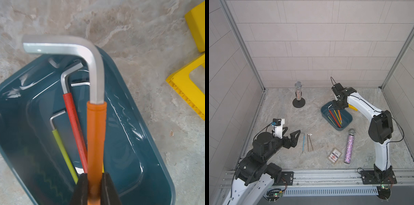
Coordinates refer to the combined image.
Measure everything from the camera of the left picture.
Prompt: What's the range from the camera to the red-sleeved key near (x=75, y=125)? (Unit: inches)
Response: 8in

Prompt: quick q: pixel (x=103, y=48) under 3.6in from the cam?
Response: nope

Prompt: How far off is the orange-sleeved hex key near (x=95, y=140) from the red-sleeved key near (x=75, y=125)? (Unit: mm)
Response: 128mm

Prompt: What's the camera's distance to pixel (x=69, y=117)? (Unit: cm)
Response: 19cm

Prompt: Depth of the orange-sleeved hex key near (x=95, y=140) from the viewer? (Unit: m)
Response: 0.07m

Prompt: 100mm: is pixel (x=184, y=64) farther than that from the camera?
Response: yep

